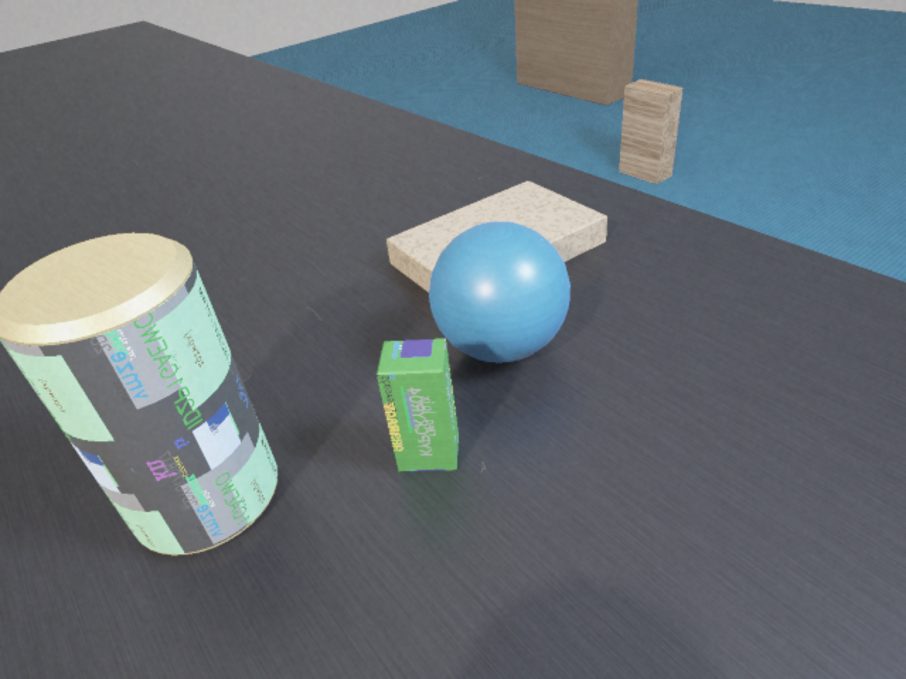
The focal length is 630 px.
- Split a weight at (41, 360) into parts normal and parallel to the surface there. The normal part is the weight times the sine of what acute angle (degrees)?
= 0
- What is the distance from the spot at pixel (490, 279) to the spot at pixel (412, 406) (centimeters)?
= 7.4
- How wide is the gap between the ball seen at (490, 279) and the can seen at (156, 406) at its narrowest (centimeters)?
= 10.0
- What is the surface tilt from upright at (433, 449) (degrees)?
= 0
